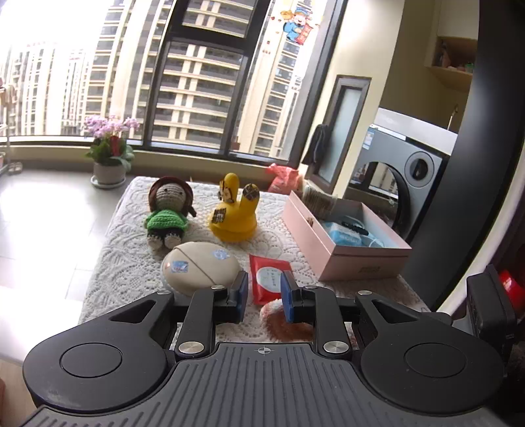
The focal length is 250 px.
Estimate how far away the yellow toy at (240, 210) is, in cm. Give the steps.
Physical size ≈ 6.6 cm
Edges: (218, 204), (255, 214)
Size in the image = √((255 - 218)² + (214 - 204)²) = 38 px
Distance = focal length × physical size / size in the image = 250 × 6.6 / 38 = 43.4 cm
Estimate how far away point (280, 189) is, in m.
2.151
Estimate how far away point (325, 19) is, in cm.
168.6
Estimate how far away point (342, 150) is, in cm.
173.1
